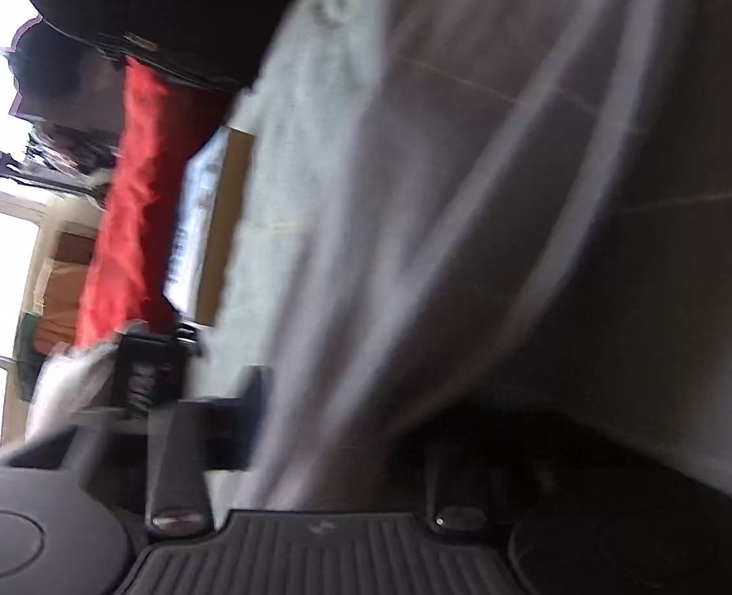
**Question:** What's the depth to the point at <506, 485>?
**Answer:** 7.5 cm, roughly.

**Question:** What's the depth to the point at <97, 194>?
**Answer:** 170.1 cm, roughly.

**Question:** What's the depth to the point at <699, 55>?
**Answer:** 6.7 cm, roughly.

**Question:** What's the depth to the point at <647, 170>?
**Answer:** 7.9 cm, roughly.

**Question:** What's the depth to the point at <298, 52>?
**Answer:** 34.8 cm, roughly.

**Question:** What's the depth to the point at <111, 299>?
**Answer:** 75.5 cm, roughly.

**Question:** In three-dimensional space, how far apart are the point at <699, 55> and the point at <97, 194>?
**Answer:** Estimated: 202.5 cm.

